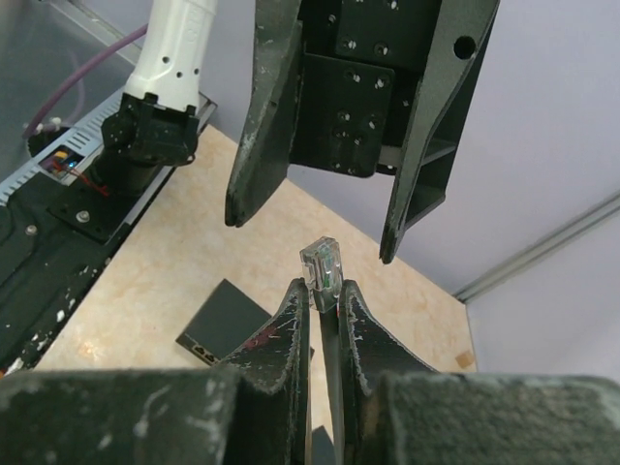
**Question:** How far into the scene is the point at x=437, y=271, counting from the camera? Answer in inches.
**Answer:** 39.7 in

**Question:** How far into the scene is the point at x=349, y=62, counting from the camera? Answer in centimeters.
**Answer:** 17.7 cm

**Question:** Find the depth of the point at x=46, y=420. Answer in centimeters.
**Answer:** 3.3 cm

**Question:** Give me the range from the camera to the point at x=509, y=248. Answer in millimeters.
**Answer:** 930 mm

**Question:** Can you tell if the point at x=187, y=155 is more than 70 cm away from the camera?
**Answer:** No

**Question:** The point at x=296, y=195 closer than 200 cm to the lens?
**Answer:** Yes

